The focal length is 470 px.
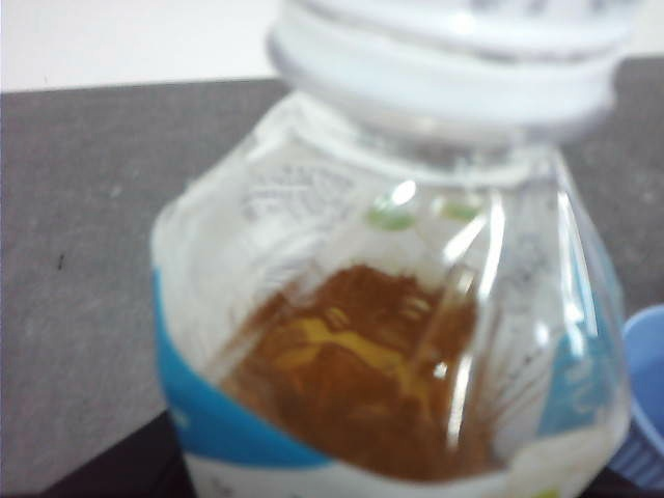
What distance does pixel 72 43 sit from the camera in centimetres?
49.6

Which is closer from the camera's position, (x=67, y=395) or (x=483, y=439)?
(x=483, y=439)

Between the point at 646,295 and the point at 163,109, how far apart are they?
48.9cm

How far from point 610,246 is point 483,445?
36.9cm

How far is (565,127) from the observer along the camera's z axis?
0.531 metres

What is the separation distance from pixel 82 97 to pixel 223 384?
1.775 ft

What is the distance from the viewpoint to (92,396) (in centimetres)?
27.7

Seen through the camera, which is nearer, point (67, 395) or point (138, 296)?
point (67, 395)

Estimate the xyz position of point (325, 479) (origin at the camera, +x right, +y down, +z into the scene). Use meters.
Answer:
(-0.003, 0.056, 0.114)

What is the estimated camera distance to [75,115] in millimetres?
501

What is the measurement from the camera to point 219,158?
0.457 meters

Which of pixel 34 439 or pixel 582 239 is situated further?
pixel 582 239

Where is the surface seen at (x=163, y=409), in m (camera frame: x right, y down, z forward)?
(-0.102, 0.092, 0.274)

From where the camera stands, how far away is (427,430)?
0.212 m

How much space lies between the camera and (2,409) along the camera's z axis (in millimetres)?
269

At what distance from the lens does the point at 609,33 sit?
2.121 ft

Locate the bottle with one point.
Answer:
(394,312)

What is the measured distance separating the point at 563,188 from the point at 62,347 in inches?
16.59
